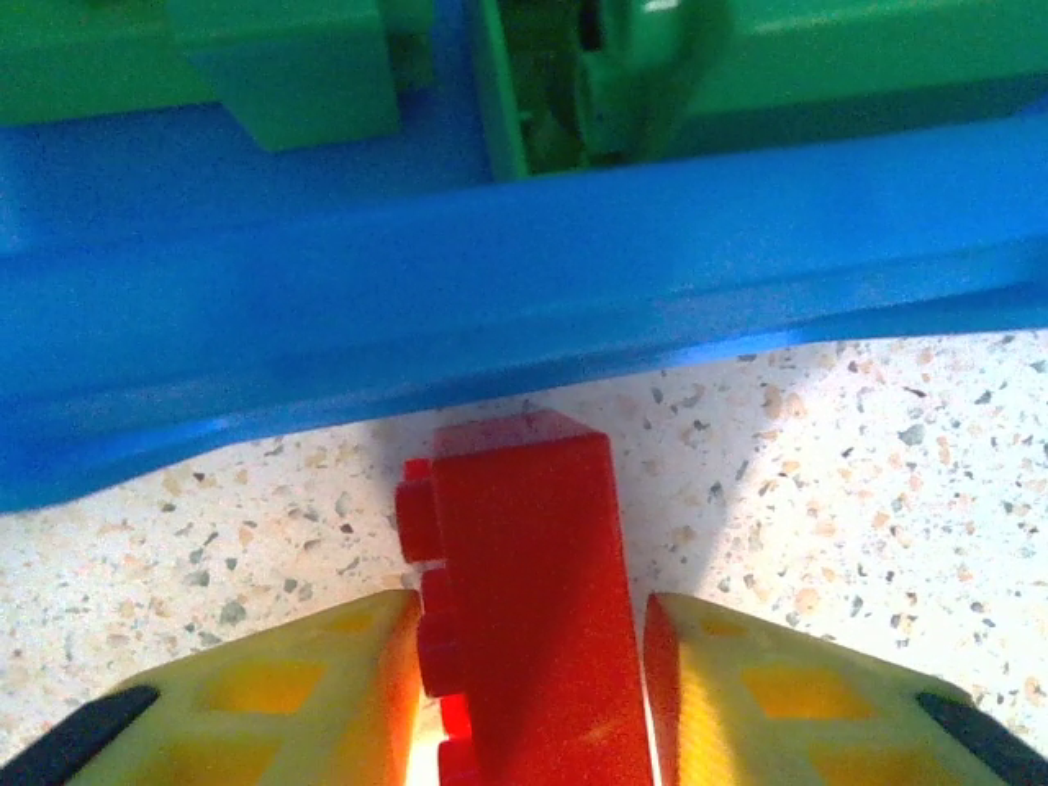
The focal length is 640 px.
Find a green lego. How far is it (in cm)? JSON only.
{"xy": [678, 85], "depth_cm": 4.8}
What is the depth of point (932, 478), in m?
0.107
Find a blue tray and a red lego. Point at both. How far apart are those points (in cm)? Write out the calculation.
Blue tray: at (208, 293), depth ≈ 3.8 cm
Red lego: at (529, 659), depth ≈ 7.2 cm
Difference across the image ≈ 4.1 cm
Depth difference = 7.2 - 3.8 = 3.4 cm
Straight-line distance = √(difference across the image² + depth difference²) = √(4.1² + 3.4²) = 5.3 cm
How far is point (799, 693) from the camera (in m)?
0.070
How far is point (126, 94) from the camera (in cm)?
7.6
